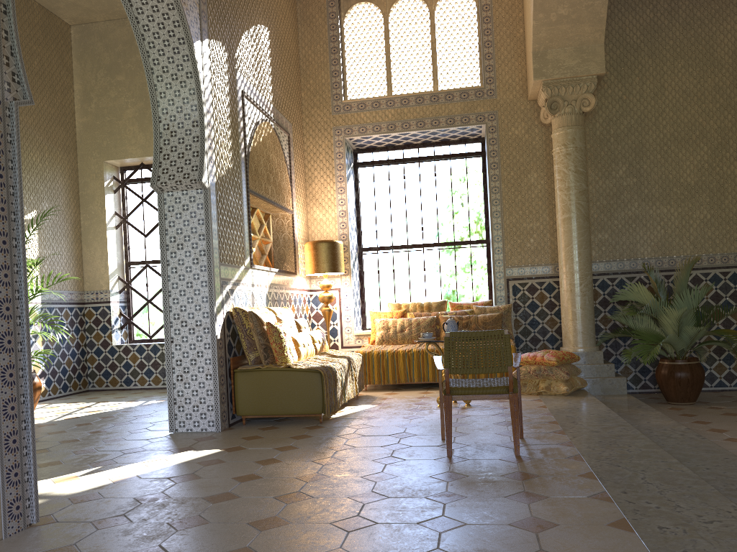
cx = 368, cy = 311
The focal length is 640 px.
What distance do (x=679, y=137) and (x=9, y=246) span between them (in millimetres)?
11411

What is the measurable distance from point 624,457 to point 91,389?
1160 centimetres

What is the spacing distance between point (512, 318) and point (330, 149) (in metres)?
4.98

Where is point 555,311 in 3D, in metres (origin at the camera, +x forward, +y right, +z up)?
(12.24, 3.59, 0.00)

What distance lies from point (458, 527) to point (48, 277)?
9411 mm

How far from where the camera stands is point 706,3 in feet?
38.5

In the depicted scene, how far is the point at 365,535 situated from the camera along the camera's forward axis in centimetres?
412

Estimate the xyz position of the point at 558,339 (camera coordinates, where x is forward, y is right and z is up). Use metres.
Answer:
(12.24, 3.66, -0.54)

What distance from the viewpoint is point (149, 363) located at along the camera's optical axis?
13627 mm

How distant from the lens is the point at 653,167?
39.1 ft

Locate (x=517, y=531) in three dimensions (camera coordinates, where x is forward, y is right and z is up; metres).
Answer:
(4.04, 0.94, -1.40)

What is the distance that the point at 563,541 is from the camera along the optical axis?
3830 mm

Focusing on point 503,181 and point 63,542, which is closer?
point 63,542

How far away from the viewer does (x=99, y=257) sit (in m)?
13.8

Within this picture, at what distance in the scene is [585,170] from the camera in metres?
11.3

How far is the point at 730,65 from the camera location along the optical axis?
11.7 meters

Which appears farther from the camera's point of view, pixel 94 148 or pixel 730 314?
pixel 94 148

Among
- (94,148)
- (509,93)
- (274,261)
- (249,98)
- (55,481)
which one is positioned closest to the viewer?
(55,481)

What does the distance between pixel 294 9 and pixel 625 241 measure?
7.95 metres

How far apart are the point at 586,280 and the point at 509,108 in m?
3.73

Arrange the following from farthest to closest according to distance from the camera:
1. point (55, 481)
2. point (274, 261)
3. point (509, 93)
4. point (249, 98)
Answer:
point (509, 93) > point (274, 261) > point (249, 98) > point (55, 481)

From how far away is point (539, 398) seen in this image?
31.4 ft

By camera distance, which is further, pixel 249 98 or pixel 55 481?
pixel 249 98
